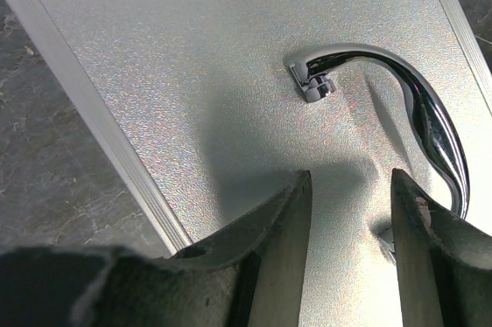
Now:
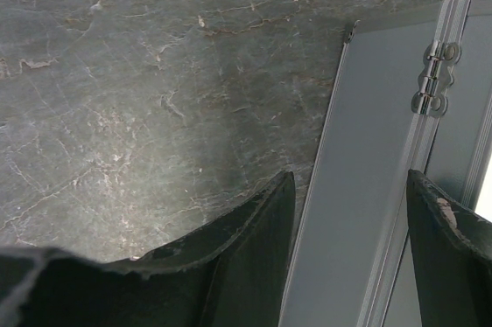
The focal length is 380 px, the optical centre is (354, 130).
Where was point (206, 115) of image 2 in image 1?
[62, 130]
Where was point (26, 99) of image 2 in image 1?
out of view
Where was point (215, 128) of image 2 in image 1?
[75, 139]
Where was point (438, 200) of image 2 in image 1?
on the gripper
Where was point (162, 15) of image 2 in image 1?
out of view
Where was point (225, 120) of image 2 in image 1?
[82, 129]
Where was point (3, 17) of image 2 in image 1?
out of view
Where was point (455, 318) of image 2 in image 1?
on the gripper
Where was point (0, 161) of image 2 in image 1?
out of view
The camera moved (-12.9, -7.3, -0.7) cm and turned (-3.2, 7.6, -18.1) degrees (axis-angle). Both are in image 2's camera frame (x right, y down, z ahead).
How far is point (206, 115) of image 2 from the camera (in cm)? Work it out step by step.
Match in image 1: (62, 130)
Lens distortion: small
Corrected for the turn = (62, 130) rotated by (3.2, -7.6, 18.1) degrees = (-10, -4)
Shift in x = -10 - 206 = -216 px
Pixels from centre = -10 - 354 = -364 px
Depth = (focal length * move right - pixels from centre * move ahead) / shift = (380 * (-12.9) - (-364) * (-0.7)) / (-216) = (-4902 - 254.8) / (-216) = -5156.8 / (-216) = 23.9 cm
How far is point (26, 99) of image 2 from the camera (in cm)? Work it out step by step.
Match in image 1: out of view, so can't triangulate
Estimated depth ≈ 19.9 cm
